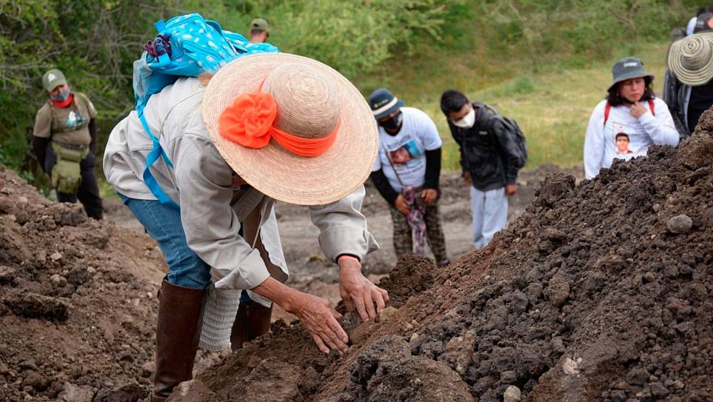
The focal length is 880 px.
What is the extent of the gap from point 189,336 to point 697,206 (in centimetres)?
209

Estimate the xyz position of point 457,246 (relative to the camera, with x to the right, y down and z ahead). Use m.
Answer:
(1.07, 0.48, 9.38)

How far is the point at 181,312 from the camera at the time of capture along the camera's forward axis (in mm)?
3641

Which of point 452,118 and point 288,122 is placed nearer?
point 288,122

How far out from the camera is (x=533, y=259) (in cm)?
317

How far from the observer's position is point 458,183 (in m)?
12.1

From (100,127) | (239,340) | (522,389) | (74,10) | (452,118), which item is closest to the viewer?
(522,389)

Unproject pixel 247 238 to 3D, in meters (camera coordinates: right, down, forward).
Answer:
(-0.47, 0.16, 3.83)

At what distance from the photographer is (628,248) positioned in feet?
9.25

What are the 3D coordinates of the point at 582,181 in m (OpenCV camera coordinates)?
(0.91, -0.08, 3.54)

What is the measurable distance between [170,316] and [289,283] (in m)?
4.19

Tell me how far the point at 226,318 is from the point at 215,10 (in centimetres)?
1050

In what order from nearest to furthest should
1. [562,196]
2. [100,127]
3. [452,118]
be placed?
[562,196]
[452,118]
[100,127]

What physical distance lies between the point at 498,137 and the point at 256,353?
3.93 metres

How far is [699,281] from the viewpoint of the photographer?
2564 millimetres

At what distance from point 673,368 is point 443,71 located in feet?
77.4

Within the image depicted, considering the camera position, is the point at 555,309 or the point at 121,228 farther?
the point at 121,228

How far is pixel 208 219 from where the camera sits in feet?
10.5

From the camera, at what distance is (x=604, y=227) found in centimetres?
305

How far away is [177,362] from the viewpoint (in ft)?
12.3

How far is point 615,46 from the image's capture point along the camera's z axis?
80.5 feet

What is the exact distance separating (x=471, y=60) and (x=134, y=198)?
76.6 feet

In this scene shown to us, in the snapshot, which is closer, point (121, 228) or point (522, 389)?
point (522, 389)
